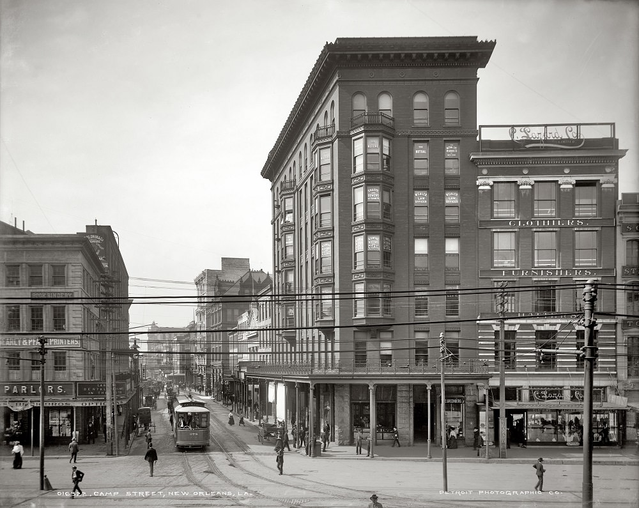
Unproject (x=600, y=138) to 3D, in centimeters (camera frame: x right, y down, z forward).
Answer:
(1747, -716, 3644)

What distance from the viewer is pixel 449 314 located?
38750mm

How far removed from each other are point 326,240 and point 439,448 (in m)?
15.7

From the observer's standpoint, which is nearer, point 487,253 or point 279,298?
point 487,253

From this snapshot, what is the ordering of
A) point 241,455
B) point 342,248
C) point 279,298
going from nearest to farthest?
point 241,455 → point 342,248 → point 279,298

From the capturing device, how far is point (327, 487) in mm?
24484

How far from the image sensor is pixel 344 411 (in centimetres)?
3866

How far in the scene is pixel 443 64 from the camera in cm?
3816

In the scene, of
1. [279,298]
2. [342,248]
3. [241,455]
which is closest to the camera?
[241,455]

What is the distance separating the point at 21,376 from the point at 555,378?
1322 inches

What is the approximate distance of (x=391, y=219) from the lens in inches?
1538

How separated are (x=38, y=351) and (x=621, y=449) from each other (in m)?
33.0

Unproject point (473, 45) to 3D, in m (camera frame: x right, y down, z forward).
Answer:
(9.80, -13.23, 37.19)

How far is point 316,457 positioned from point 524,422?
1367cm

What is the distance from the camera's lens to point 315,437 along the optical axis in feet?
129

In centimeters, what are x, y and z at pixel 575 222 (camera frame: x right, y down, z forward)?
(1583, -194, 3622)

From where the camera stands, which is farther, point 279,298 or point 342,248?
point 279,298

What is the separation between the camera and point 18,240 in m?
34.2

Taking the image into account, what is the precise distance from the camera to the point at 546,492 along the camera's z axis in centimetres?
2389

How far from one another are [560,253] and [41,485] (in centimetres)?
3063

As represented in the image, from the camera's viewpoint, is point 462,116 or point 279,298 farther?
point 279,298

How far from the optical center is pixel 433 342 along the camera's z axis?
127 ft

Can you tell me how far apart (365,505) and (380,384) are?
16.9 m
